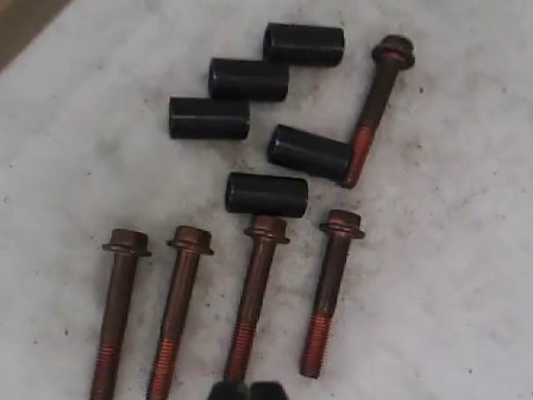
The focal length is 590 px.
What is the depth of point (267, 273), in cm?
24.0
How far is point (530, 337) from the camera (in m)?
0.268
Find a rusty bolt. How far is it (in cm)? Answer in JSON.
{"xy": [394, 52], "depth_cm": 26.0}
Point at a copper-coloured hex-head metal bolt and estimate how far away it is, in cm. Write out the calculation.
Location: (342, 226)
Edge pixels: (299, 363), (348, 212)
Size in the image = √((348 - 299)² + (363 - 212)²) = 159 px
True size ≈ 6.6 cm
Distance = focal length × true size / size in the image = 590 × 6.6 / 159 = 24.5 cm
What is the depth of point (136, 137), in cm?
24.6
